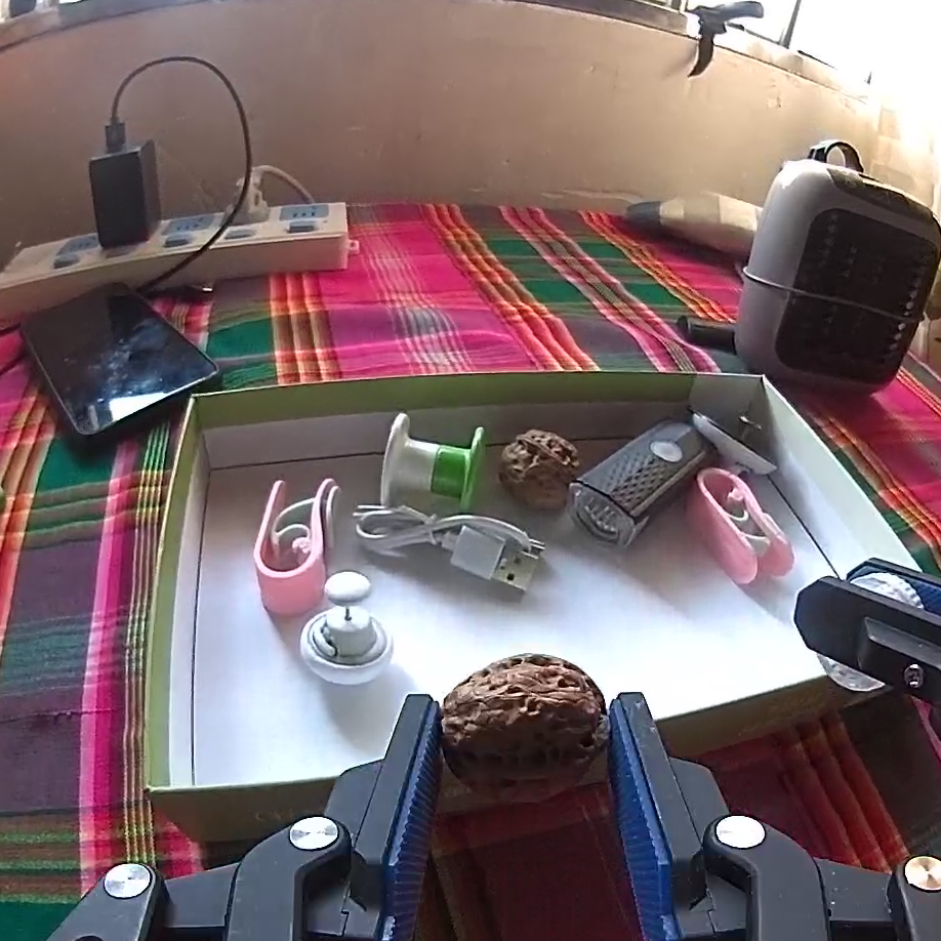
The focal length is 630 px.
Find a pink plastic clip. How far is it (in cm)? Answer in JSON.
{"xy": [742, 536], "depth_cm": 21.6}
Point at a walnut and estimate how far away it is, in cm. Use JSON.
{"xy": [526, 726], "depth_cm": 10.6}
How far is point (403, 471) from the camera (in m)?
0.205
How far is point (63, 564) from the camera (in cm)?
18.4
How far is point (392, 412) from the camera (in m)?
0.229
